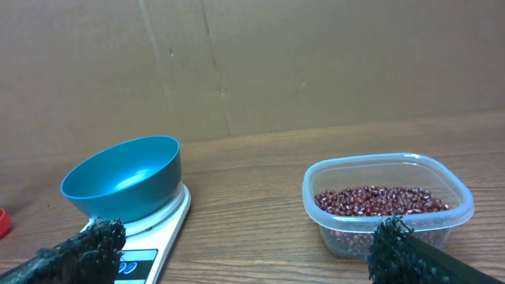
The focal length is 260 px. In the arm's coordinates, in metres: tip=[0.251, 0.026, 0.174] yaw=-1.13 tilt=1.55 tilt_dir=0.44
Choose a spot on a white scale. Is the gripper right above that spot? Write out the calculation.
White scale: pixel (151, 232)
Going straight down, the gripper lands: below the image
Error right in the image ≈ -0.164 m
Error up in the image ≈ 0.186 m
Image right, in the arm's axes = (cos(yaw), sin(yaw)) = (cos(-1.13), sin(-1.13)) = (0.427, -0.904)
Image up, in the arm's axes = (-sin(yaw), cos(yaw)) = (0.904, 0.427)
Move = error right × image right + error up × image up = -0.164 × (0.427, -0.904) + 0.186 × (0.904, 0.427) = (0.098, 0.228) m
Target = tip + move = (0.251, 0.026) + (0.098, 0.228) = (0.349, 0.254) m
Length of the move = √(0.098² + 0.228²) = 0.248 m
Lined up (within 0.02 m)? 0.248 ≥ 0.02, so no
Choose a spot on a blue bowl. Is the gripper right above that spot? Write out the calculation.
Blue bowl: pixel (143, 166)
Going straight down, the gripper lands: below the image
Error right in the image ≈ -0.217 m
Error up in the image ≈ 0.317 m
Image right, in the arm's axes = (cos(yaw), sin(yaw)) = (cos(-1.13), sin(-1.13)) = (0.427, -0.904)
Image up, in the arm's axes = (-sin(yaw), cos(yaw)) = (0.904, 0.427)
Move = error right × image right + error up × image up = -0.217 × (0.427, -0.904) + 0.317 × (0.904, 0.427) = (0.194, 0.332) m
Target = tip + move = (0.251, 0.026) + (0.194, 0.332) = (0.445, 0.358) m
Length of the move = √(0.194² + 0.332²) = 0.385 m
Lined up (within 0.02 m)? 0.385 ≥ 0.02, so no
